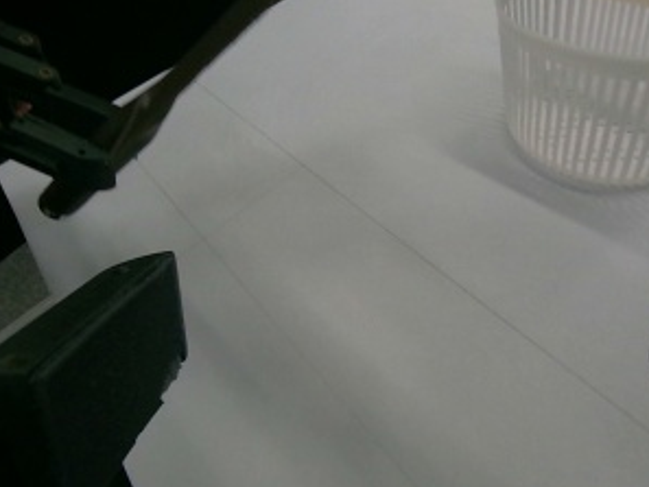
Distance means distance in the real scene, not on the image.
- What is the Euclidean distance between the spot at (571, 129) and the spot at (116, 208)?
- Around 344 mm, point to point.
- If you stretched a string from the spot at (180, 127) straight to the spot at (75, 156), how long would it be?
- My estimate is 240 mm.
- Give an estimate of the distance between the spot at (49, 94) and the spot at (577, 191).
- approx 291 mm
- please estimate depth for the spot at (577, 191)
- Close to 281 mm.
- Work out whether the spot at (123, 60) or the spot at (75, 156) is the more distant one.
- the spot at (123, 60)
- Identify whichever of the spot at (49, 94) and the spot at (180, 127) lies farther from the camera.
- The spot at (180, 127), it's more distant.
